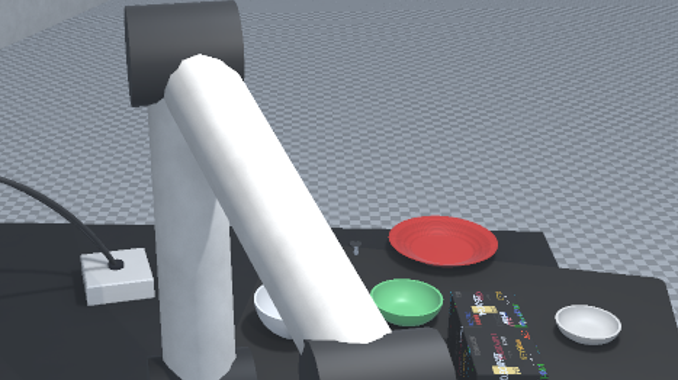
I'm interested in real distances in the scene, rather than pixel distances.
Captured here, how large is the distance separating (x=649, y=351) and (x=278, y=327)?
0.468m

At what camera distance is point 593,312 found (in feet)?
4.646

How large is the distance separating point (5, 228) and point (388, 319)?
25.45 inches

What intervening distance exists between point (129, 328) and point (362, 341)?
64.0cm

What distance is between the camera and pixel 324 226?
0.854 m

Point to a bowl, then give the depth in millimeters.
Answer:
(588, 324), 1411 millimeters

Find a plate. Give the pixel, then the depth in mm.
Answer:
[443, 241], 1610 mm

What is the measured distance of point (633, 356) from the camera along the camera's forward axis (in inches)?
53.36

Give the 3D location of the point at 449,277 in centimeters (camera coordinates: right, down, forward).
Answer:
(15.6, 12.5, 151.8)

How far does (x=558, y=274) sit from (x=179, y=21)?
82.1cm

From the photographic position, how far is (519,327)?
126.7 cm

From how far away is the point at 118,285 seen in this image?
1409 millimetres

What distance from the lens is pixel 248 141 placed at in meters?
0.871

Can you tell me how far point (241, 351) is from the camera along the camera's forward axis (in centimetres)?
102.2

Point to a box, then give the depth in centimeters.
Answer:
(497, 361), 119.9 centimeters

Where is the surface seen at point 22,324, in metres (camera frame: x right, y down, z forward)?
(-0.423, 0.181, 1.363)

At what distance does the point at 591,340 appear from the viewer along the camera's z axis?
1349 millimetres
